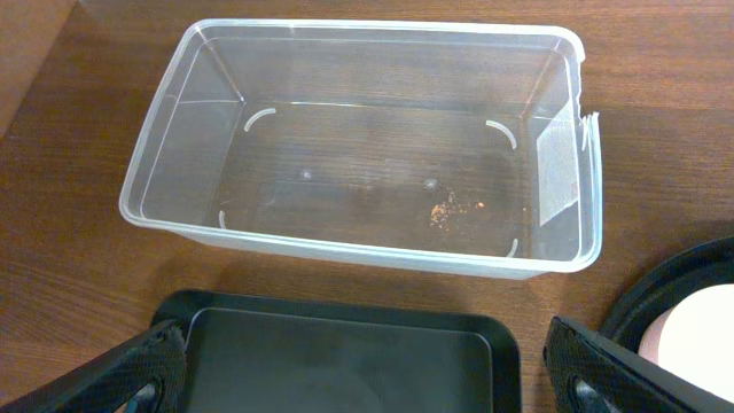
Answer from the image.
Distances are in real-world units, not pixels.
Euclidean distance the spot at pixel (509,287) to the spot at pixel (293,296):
0.181 m
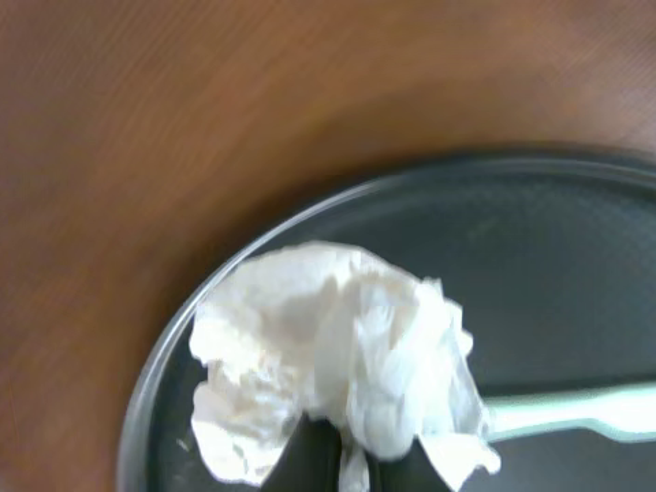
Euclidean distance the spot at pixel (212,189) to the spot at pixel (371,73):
0.086 m
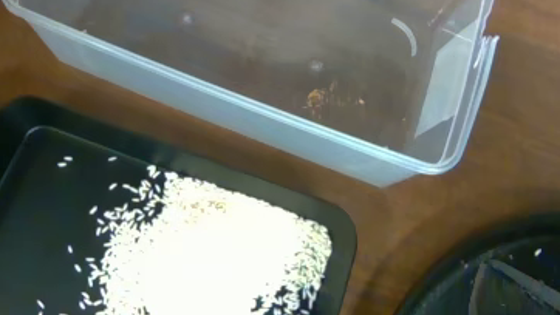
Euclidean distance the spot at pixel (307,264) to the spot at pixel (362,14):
0.224 m
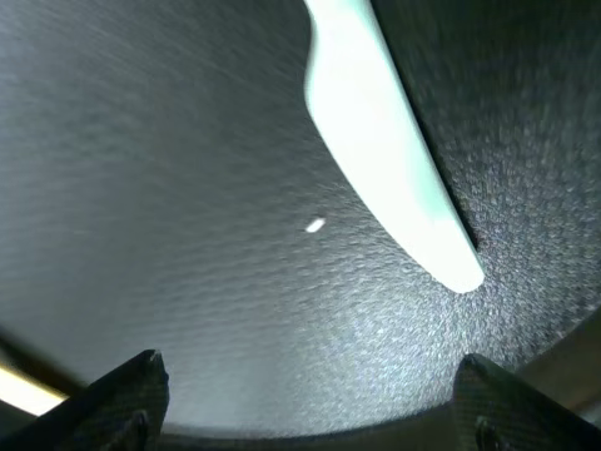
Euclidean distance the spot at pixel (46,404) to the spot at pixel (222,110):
0.183 m
